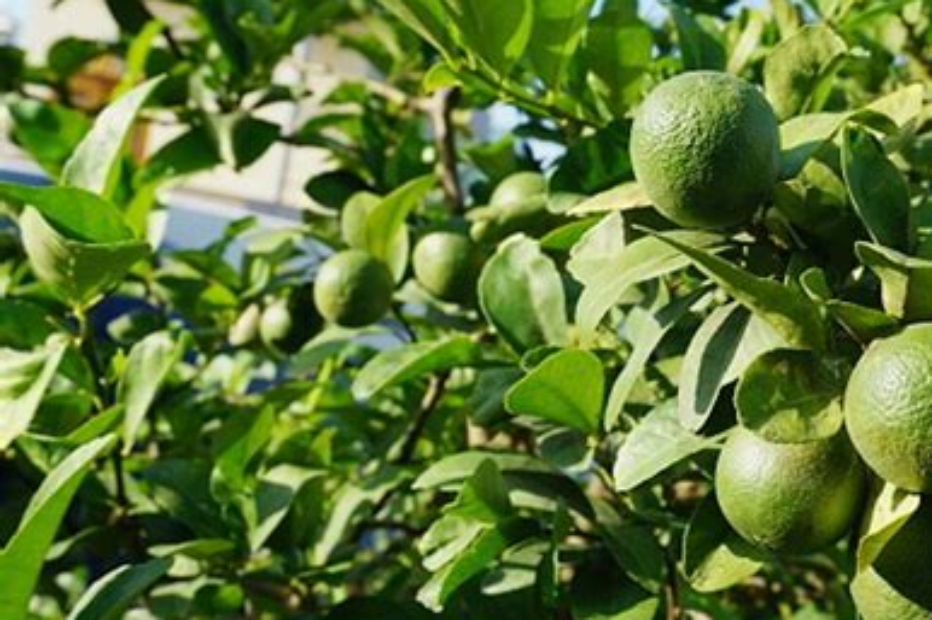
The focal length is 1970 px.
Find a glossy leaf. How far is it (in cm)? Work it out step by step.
Position in the image: (761, 297)
Opposite edges: (657, 235), (824, 338)
Size in pixels = √((824 − 657)² + (338 − 235)²) = 196 px
Physical size ≈ 6.7 cm
Depth = focal length × physical size / size in pixels = 1970 × 6.7 / 196 = 67.3 cm
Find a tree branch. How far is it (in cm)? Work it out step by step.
Position in the image: (447, 145)
Opposite edges: (440, 90), (455, 213)
Size in pixels = √((455 − 440)² + (213 − 90)²) = 124 px
Physical size ≈ 7.6 cm
Depth = focal length × physical size / size in pixels = 1970 × 7.6 / 124 = 120.7 cm
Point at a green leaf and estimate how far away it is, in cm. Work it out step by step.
Position in the image: (515, 478)
Opposite edges: (430, 466), (583, 493)
Size in pixels = √((583 − 430)² + (493 − 466)²) = 155 px
Physical size ≈ 6.9 cm
Depth = focal length × physical size / size in pixels = 1970 × 6.9 / 155 = 87.7 cm
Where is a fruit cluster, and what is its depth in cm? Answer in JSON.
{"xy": [887, 406], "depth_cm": 64.7}
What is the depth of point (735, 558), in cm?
74.0
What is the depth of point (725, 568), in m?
0.739
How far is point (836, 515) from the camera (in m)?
0.691
